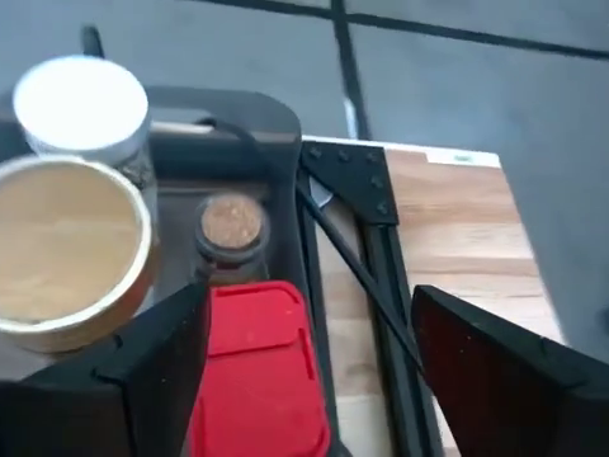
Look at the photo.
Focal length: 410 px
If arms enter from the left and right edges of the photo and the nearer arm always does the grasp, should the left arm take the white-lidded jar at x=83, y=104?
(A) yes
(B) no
(A)
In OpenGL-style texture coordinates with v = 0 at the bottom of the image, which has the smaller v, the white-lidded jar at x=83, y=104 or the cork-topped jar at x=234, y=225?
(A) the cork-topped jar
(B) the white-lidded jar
(A)
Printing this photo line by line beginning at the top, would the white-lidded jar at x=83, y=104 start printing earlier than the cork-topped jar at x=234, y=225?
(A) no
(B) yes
(B)
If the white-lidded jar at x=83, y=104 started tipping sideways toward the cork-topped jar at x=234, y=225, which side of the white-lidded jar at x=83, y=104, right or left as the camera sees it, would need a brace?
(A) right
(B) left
(A)
